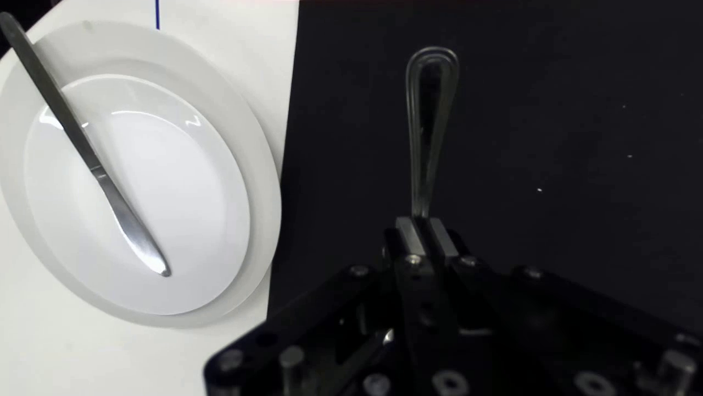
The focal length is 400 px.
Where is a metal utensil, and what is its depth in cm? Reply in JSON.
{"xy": [138, 235], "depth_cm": 32.0}
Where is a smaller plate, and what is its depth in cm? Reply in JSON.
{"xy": [165, 154], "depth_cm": 30.2}
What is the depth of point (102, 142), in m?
0.30
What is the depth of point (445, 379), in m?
0.07
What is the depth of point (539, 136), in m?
0.26
